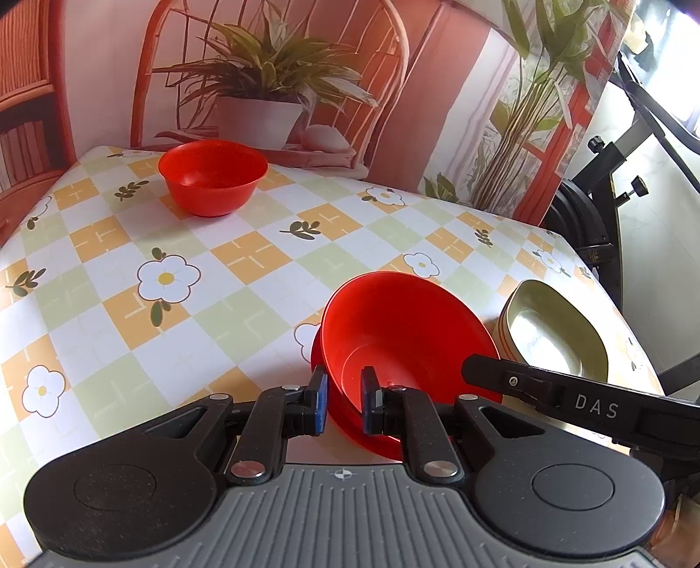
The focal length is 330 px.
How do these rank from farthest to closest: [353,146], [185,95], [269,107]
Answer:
[353,146] > [269,107] > [185,95]

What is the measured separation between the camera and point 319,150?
0.528 metres

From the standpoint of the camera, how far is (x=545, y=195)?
2.246ft

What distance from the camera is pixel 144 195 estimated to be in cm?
31.1

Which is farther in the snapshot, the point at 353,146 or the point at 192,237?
the point at 353,146

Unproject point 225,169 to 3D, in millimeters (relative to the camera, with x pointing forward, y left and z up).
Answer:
(344, 137, 146)

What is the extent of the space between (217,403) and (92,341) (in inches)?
7.05

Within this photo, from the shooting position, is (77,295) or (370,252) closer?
(77,295)

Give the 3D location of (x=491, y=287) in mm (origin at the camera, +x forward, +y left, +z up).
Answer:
(370, -179, 9)

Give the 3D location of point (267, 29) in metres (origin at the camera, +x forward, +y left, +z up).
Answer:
(0.332, 0.105, 0.369)

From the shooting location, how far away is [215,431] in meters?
0.075

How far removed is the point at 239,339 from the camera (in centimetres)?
23.3

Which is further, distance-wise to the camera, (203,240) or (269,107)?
(269,107)

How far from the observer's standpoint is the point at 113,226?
267 mm

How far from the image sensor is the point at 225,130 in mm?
455

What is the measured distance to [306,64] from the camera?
15.68 inches

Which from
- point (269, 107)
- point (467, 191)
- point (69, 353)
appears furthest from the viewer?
point (467, 191)

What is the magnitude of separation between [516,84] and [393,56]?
26.8 centimetres

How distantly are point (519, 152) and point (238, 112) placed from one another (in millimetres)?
575

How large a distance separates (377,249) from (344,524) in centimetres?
32.6

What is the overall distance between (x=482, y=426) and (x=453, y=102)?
592mm

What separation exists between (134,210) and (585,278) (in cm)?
70.9

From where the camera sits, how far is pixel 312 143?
0.515 meters
